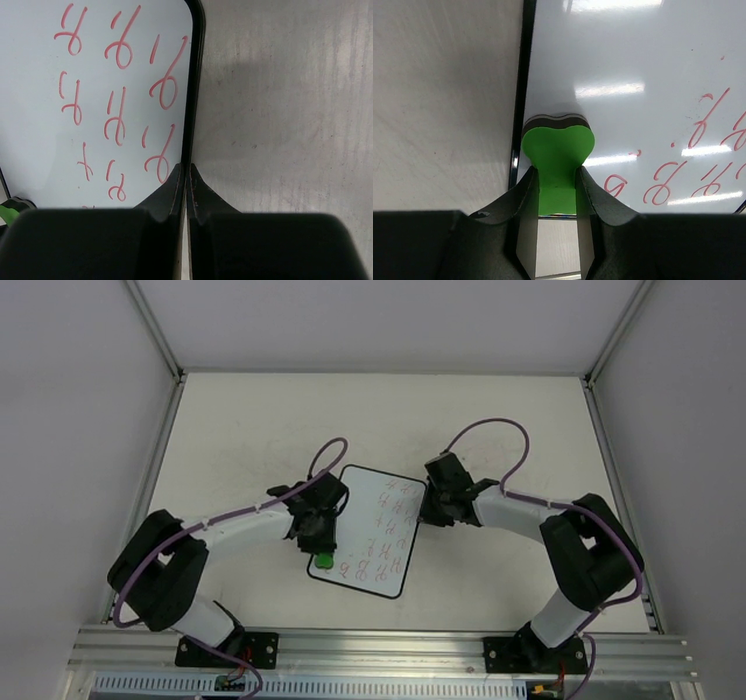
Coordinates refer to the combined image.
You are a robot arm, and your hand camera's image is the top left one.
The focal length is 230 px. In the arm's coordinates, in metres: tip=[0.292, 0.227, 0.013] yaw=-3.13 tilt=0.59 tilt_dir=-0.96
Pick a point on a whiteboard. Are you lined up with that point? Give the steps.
Whiteboard: pixel (35, 116)
Spot straight below the gripper: (187, 164)
Offset right in the image ≈ -0.144 m
Offset up in the image ≈ 0.017 m
Image right, in the arm's axes = (cos(yaw), sin(yaw)) = (cos(-3.13), sin(-3.13)) = (-1.000, -0.012)
Image up, in the arm's axes = (-sin(yaw), cos(yaw)) = (0.012, -1.000)
Move = offset right × image right + offset up × image up = -0.144 × (-1.000, -0.012) + 0.017 × (0.012, -1.000) = (0.144, -0.015) m
Target = tip + move = (0.292, 0.227) + (0.144, -0.015) = (0.436, 0.212) m
Distance to move = √(0.144² + (-0.015)²) = 0.145 m
Lined up (within 0.02 m)? 0.145 ≥ 0.02, so no
